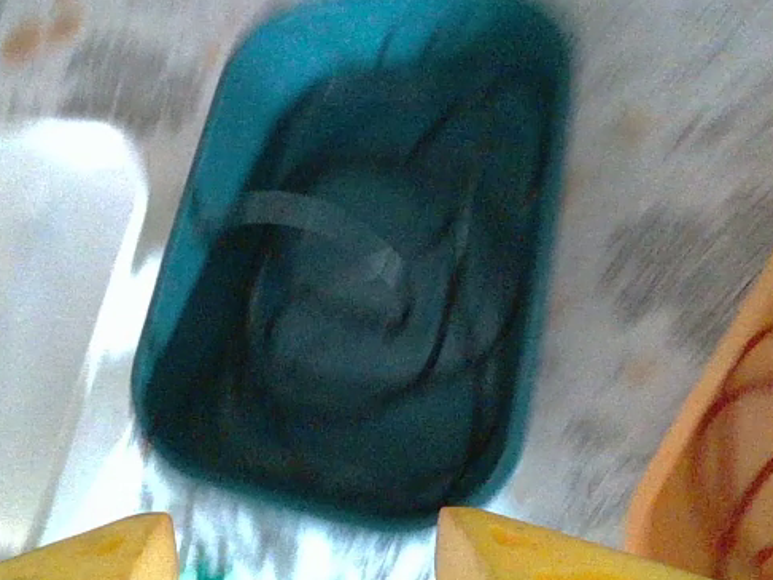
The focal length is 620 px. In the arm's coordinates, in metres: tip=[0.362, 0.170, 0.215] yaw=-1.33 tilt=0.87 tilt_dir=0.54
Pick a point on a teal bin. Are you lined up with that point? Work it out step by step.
Teal bin: pixel (337, 353)
Going straight down, the gripper lands at: (457, 544)
Offset right in the picture ≈ -0.048 m
Offset up in the picture ≈ 0.090 m
Picture right, in the arm's axes = (cos(yaw), sin(yaw)) = (cos(-1.33), sin(-1.33)) = (0.238, -0.971)
Picture up, in the arm's axes = (-sin(yaw), cos(yaw)) = (0.971, 0.238)
Move = offset right × picture right + offset up × picture up = -0.048 × (0.238, -0.971) + 0.090 × (0.971, 0.238) = (0.076, 0.068) m
Target = tip + move = (0.362, 0.170) + (0.076, 0.068) = (0.438, 0.238) m
Length of the move = √(0.076² + 0.068²) = 0.102 m
Lined up (within 0.02 m)? 0.102 ≥ 0.02, so no
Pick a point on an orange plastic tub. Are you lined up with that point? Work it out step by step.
Orange plastic tub: pixel (716, 510)
Going straight down, the gripper lands at: (457, 544)
Offset right in the picture ≈ 0.099 m
Offset up in the picture ≈ 0.009 m
Picture right, in the arm's axes = (cos(yaw), sin(yaw)) = (cos(-1.33), sin(-1.33)) = (0.238, -0.971)
Picture up, in the arm's axes = (-sin(yaw), cos(yaw)) = (0.971, 0.238)
Move = offset right × picture right + offset up × picture up = 0.099 × (0.238, -0.971) + 0.009 × (0.971, 0.238) = (0.032, -0.094) m
Target = tip + move = (0.362, 0.170) + (0.032, -0.094) = (0.394, 0.076) m
Length of the move = √(0.032² + (-0.094)²) = 0.099 m
Lined up (within 0.02 m)? 0.099 ≥ 0.02, so no
